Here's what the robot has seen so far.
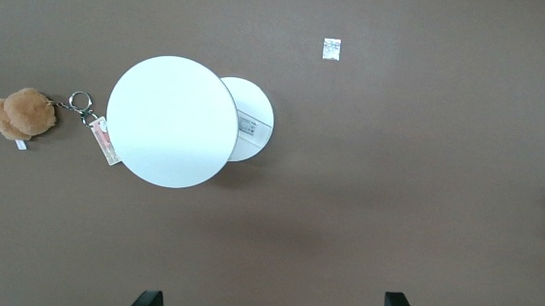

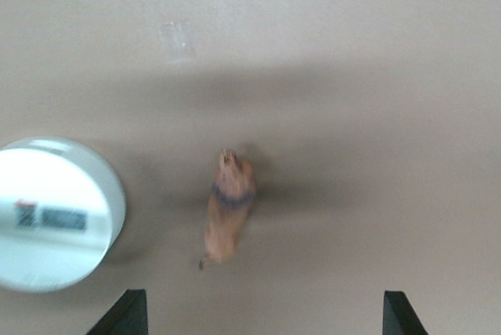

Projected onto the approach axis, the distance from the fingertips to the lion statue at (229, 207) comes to 12.1 cm.
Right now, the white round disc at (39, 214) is 23.3 cm from the gripper tips.
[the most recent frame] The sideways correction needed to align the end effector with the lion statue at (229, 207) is 3.4 cm to the left.
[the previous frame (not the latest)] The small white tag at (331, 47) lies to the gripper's right.
